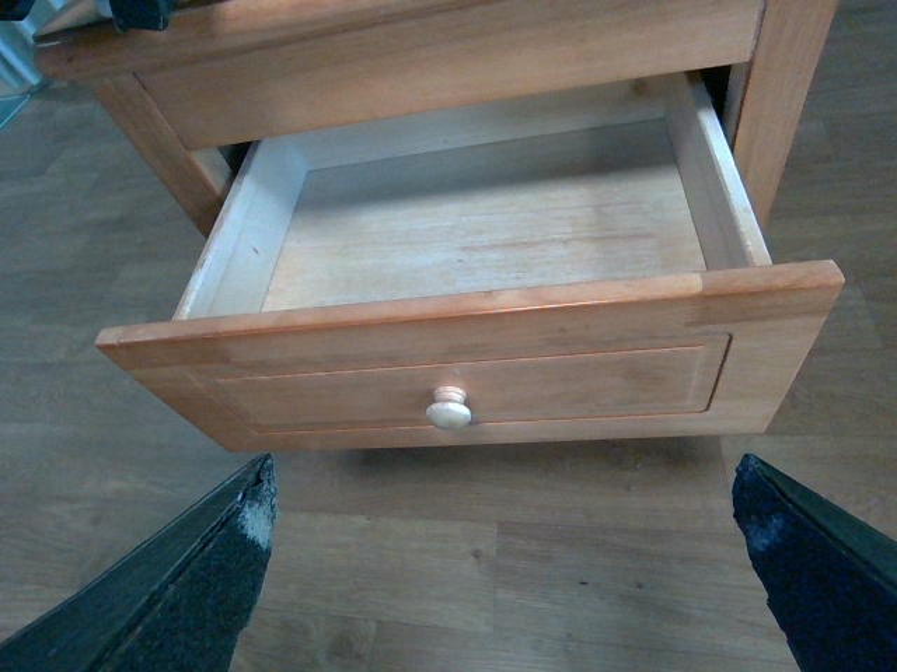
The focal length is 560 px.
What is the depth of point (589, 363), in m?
0.284
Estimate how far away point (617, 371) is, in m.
0.289
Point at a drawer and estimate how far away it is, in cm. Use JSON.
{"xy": [550, 255], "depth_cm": 41.9}
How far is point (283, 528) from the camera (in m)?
0.657
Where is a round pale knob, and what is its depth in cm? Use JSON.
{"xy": [446, 412], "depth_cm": 30.6}
